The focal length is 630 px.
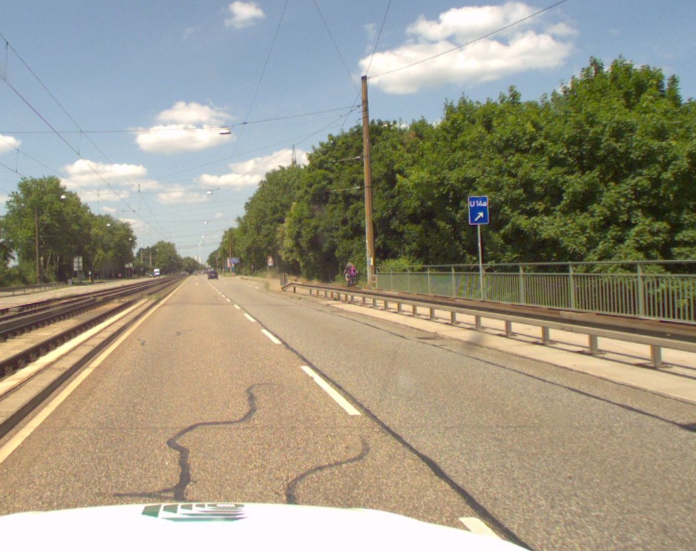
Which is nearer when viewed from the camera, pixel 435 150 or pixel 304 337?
pixel 304 337

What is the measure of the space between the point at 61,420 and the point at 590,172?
19.6 meters

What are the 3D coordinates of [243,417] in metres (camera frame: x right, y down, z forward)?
(-1.08, 1.41, 6.27)

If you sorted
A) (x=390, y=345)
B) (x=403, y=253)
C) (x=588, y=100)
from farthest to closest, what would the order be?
(x=403, y=253)
(x=588, y=100)
(x=390, y=345)

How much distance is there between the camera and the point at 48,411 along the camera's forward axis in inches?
241

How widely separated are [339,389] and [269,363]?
7.14 ft

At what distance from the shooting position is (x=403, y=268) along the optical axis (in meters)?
35.7

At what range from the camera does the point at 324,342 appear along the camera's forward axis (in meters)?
12.7

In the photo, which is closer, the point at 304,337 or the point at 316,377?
the point at 316,377

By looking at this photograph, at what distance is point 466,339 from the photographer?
13.1m

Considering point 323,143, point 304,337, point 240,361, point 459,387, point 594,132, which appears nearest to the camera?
point 459,387

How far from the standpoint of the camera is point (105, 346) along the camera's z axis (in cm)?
1126

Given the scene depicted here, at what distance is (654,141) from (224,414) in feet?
63.1

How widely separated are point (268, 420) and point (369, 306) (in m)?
16.6

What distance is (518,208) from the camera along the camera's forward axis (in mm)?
23526

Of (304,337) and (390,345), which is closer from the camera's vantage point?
(390,345)

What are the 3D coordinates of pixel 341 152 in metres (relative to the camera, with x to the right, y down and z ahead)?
(-0.96, -9.08, 48.23)

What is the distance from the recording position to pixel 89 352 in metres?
9.94

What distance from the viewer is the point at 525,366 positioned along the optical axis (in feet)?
32.9

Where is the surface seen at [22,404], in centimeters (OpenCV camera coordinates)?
(-341, 135, 601)

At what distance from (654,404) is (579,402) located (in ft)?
2.32

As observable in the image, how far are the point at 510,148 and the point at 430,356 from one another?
15.4 metres

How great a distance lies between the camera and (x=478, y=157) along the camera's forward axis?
1058 inches
